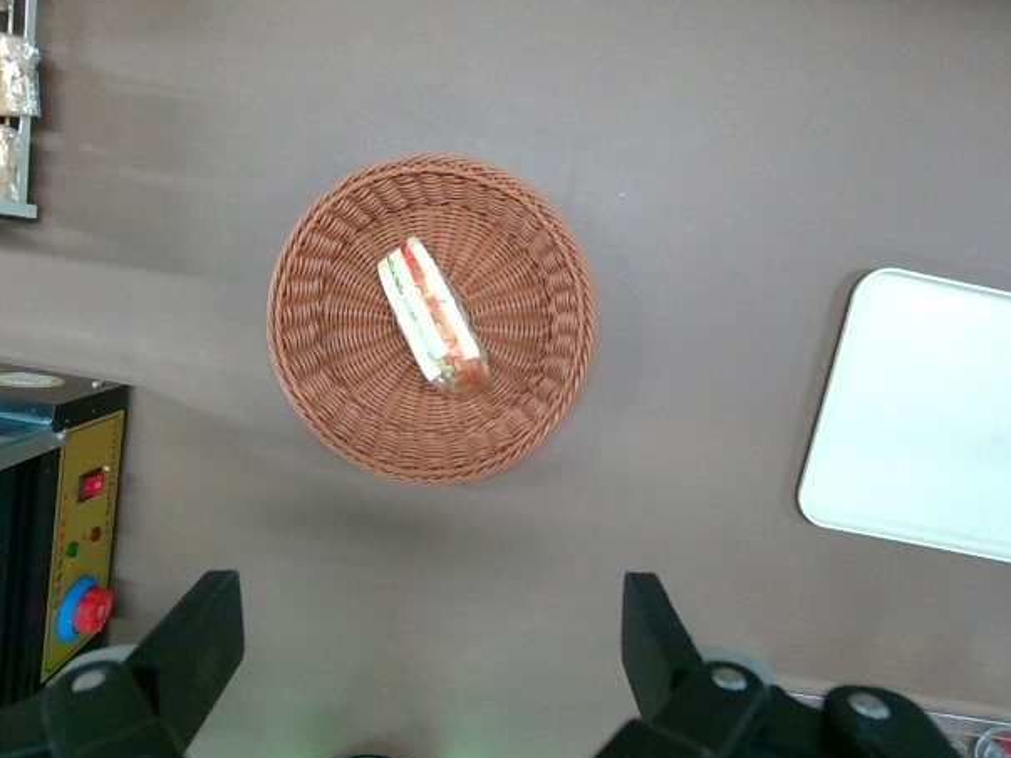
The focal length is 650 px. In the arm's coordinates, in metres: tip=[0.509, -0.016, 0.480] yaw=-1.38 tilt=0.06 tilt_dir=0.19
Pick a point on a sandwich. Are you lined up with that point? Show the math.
Sandwich: pixel (431, 319)
Where the gripper would land: (468, 386)
Error right in the image ~ -0.029 m
Error up in the image ~ 0.056 m
Image right, in the arm's axes = (cos(yaw), sin(yaw)) = (cos(-1.38), sin(-1.38)) = (0.190, -0.982)
Image up, in the arm's axes = (-sin(yaw), cos(yaw)) = (0.982, 0.190)
Move = error right * image right + error up * image up = -0.029 * (0.190, -0.982) + 0.056 * (0.982, 0.190) = (0.049, 0.039) m
Target = tip + move = (0.509, -0.016) + (0.049, 0.039) = (0.558, 0.023) m
Length of the move = sqrt(0.049**2 + 0.039**2) = 0.063 m
Lined up (within 0.02 m)? 0.063 >= 0.02, so no
